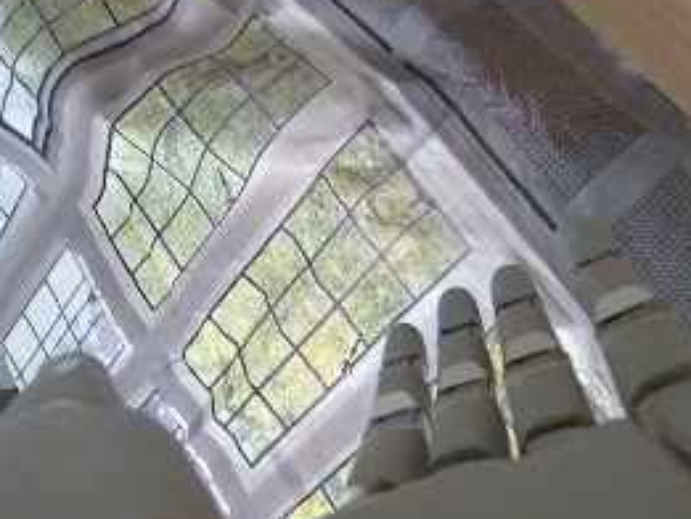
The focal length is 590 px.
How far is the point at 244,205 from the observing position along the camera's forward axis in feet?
2.17

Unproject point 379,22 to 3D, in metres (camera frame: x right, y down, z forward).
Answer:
(0.037, -0.223, 0.639)

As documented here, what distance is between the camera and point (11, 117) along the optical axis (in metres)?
0.80

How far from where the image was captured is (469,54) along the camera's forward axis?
59.2cm

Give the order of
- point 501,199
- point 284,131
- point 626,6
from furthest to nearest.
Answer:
point 284,131
point 501,199
point 626,6

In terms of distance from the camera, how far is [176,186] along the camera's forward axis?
710 millimetres

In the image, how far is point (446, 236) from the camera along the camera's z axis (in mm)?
565

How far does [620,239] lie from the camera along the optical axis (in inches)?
20.71

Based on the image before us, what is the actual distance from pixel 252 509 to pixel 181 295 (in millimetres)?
248

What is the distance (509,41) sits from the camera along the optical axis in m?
0.59

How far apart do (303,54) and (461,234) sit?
0.26m

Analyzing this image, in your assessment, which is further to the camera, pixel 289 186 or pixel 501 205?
pixel 289 186

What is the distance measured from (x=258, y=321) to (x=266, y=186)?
0.14 metres

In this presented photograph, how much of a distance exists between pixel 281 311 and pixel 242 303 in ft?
0.18

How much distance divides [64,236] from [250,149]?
33.9cm

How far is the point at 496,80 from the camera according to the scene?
1.890 feet

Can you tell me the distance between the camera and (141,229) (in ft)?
2.45

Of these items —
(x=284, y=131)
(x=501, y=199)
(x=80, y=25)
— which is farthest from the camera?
(x=80, y=25)

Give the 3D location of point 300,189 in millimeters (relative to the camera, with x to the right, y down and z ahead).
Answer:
(-46, -65, 628)

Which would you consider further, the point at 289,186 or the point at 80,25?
the point at 80,25

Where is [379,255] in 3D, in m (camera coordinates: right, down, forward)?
(0.035, -0.002, 0.587)

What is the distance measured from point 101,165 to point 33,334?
0.874ft

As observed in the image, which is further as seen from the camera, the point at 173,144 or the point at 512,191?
the point at 173,144
